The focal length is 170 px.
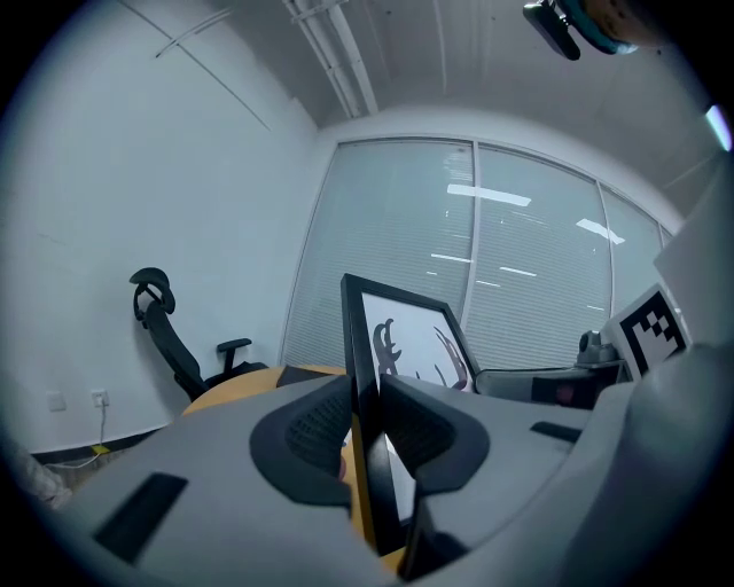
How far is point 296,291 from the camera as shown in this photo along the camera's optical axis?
1.263 m

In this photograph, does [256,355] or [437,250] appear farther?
[256,355]

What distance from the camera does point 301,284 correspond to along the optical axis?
4.121ft

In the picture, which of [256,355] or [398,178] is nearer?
[398,178]

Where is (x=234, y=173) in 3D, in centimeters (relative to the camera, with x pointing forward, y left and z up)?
(82.4, 85.4, 75.7)

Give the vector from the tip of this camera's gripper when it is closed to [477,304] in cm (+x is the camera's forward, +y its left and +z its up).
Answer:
(78.8, -62.3, -2.2)

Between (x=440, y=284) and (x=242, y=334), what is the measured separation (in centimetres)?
146.7

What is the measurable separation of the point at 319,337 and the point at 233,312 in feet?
2.162

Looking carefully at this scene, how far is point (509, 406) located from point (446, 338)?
0.107 meters

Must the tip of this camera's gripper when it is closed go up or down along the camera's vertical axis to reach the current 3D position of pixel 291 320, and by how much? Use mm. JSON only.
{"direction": "down", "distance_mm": 169}

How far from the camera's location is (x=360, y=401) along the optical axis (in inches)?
3.94

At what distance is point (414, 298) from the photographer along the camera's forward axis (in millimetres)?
174

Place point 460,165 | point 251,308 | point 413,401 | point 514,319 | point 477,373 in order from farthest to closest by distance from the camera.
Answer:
point 251,308 > point 460,165 > point 514,319 > point 477,373 > point 413,401

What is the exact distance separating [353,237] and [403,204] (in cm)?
40.7

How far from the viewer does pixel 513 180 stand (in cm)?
87.2

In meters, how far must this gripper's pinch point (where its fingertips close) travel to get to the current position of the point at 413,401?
0.039

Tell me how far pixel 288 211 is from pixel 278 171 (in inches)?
13.41

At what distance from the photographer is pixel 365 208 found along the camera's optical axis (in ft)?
3.829

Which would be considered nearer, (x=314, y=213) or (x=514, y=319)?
(x=514, y=319)

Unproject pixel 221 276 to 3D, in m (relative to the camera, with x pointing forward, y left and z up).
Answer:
(0.941, 0.954, 0.095)

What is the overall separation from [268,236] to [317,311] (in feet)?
2.305

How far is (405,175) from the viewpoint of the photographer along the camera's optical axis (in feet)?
3.623

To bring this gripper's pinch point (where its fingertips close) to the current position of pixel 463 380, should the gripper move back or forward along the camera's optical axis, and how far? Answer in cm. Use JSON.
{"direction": "forward", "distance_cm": 2.9}

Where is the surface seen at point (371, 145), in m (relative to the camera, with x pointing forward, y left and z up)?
(1.215, -0.029, 1.242)

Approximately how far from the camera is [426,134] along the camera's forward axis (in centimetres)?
105.1

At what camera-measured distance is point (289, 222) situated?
51.86 inches

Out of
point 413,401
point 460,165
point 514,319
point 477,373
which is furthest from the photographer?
point 460,165
